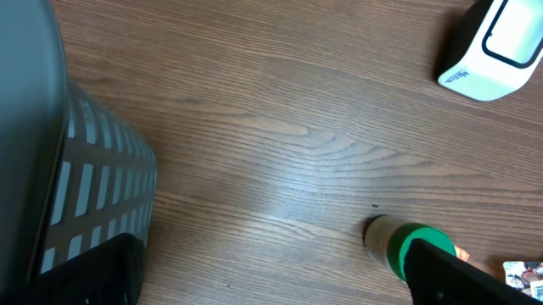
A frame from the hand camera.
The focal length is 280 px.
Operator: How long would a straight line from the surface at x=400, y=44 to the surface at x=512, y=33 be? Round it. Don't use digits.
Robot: twelve centimetres
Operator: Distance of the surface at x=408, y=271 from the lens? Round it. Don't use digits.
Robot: nine centimetres
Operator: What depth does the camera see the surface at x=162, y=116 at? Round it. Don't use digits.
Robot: thirty-five centimetres
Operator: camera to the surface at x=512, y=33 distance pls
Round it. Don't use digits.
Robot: thirty-three centimetres
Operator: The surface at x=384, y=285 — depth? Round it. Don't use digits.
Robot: thirty-six centimetres
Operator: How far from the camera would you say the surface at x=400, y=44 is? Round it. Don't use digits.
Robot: thirty-nine centimetres
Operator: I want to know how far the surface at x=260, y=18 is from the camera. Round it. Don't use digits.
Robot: thirty-seven centimetres
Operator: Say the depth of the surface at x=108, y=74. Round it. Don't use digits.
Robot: thirty-five centimetres
